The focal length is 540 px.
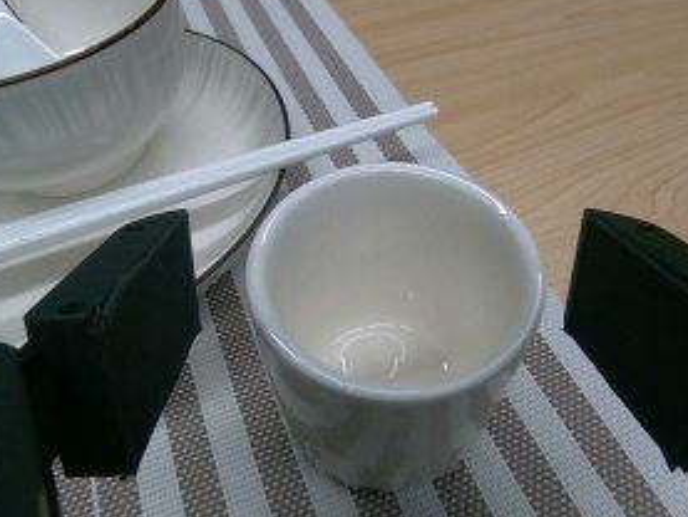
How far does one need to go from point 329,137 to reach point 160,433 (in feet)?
0.368

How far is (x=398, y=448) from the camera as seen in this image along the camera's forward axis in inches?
4.66

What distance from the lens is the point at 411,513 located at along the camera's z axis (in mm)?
148

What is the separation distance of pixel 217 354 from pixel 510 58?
219 mm

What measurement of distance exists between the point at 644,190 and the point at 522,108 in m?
0.070

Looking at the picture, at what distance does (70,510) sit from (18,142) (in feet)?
0.360

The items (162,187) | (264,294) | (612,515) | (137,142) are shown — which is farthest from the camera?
(137,142)

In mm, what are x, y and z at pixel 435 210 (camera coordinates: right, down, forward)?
(24, -13, 139)

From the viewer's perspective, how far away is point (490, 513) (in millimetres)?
147

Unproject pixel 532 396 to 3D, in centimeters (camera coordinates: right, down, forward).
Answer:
(5.9, 4.3, 16.8)

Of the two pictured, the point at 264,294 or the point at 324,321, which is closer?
the point at 264,294

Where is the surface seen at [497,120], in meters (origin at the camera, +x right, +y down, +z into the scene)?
(0.073, -0.065, 0.256)

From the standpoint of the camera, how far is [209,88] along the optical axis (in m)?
0.249

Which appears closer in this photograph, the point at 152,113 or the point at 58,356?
the point at 58,356

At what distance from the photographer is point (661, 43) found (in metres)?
0.293

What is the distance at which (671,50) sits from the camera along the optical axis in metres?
0.289

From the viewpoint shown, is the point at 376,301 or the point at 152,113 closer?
the point at 376,301

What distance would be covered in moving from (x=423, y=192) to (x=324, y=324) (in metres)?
0.052

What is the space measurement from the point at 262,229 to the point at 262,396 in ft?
0.230

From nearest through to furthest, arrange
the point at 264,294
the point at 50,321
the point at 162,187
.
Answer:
1. the point at 50,321
2. the point at 264,294
3. the point at 162,187

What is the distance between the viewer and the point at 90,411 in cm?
7.5

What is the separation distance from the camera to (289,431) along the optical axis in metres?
0.164

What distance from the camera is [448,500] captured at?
0.150 metres
